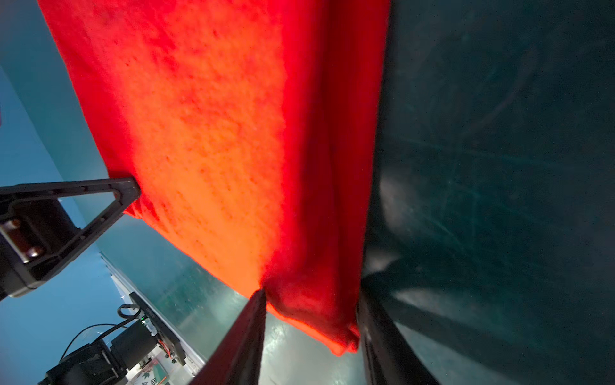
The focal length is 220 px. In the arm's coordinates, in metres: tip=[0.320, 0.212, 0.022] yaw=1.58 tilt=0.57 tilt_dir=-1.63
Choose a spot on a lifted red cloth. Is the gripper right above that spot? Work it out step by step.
Lifted red cloth: at (206, 150)
Going straight down, the gripper lands at: (306, 307)
Offset right in the picture ~ -0.041 m
Offset up in the picture ~ 0.062 m
Picture right, in the arm's axes = (cos(yaw), sin(yaw)) = (cos(1.58), sin(1.58)) = (-0.009, 1.000)
Picture up, in the arm's axes = (-sin(yaw), cos(yaw)) = (-1.000, -0.009)
Move = offset right * picture right + offset up * picture up = -0.041 * (-0.009, 1.000) + 0.062 * (-1.000, -0.009) = (-0.062, -0.042) m
Target = tip + move = (0.320, 0.212) + (-0.062, -0.042) = (0.258, 0.170) m
Length of the move = sqrt((-0.062)**2 + (-0.042)**2) = 0.075 m
Lined up (within 0.02 m)? 0.075 >= 0.02, so no
